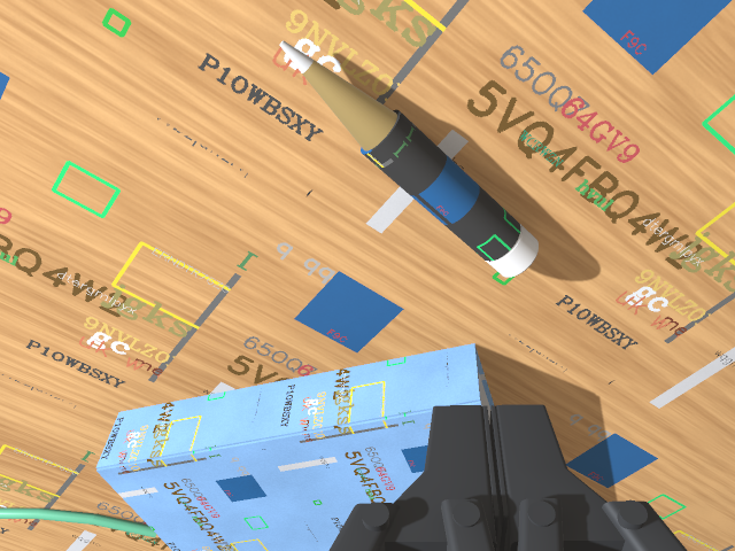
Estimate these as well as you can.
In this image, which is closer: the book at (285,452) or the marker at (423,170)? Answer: The marker
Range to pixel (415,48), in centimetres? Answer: 21.6 centimetres
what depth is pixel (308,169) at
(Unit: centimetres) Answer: 24.6 centimetres
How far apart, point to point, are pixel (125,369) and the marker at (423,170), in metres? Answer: 0.174 metres
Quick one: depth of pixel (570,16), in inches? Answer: 8.1 inches
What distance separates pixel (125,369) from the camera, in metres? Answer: 0.317 metres
